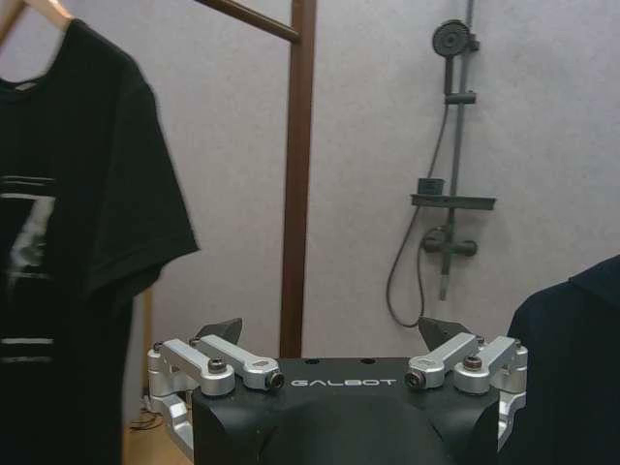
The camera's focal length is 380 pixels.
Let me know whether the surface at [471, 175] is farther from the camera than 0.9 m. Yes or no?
yes

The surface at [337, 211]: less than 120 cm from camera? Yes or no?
no

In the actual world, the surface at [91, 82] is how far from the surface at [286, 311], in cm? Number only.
52.7

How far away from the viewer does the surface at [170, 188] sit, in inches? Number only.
13.4

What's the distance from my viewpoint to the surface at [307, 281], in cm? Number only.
162.2

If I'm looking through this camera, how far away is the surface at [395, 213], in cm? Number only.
146.4

